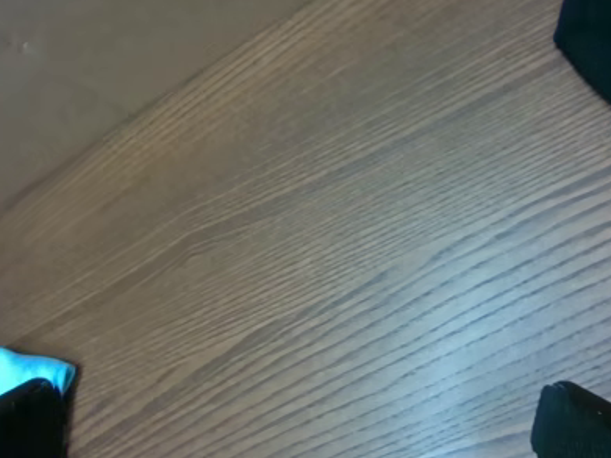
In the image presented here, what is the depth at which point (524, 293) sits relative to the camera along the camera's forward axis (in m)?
0.322

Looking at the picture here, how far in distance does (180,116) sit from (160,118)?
25 millimetres

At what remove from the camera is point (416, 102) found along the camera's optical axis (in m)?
0.385

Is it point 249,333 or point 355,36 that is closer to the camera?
point 249,333

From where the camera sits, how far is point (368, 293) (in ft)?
1.194

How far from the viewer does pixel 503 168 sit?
13.62 inches

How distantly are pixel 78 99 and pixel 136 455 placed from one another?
1.041ft

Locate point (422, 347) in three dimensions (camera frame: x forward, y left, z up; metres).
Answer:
(0.339, -0.078, -0.079)

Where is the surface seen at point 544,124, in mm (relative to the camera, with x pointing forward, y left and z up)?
(342, -161, 71)

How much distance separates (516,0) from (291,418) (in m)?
0.346

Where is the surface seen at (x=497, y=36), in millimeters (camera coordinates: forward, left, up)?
(371, -141, 141)

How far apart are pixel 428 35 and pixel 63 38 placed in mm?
290

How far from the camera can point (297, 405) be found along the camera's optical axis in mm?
365

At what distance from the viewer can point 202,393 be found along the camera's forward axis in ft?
1.313

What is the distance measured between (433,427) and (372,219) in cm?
14.7

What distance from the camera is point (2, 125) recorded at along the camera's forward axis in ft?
1.502

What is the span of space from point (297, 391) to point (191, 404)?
94 mm

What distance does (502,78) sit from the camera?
362 mm

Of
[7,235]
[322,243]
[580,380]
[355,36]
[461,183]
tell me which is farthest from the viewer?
[7,235]

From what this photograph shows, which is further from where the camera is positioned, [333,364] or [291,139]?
[291,139]

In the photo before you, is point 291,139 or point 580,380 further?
point 291,139

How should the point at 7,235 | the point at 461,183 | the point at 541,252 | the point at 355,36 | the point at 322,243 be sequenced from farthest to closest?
the point at 7,235 → the point at 355,36 → the point at 322,243 → the point at 461,183 → the point at 541,252

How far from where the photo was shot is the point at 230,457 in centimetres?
37.7
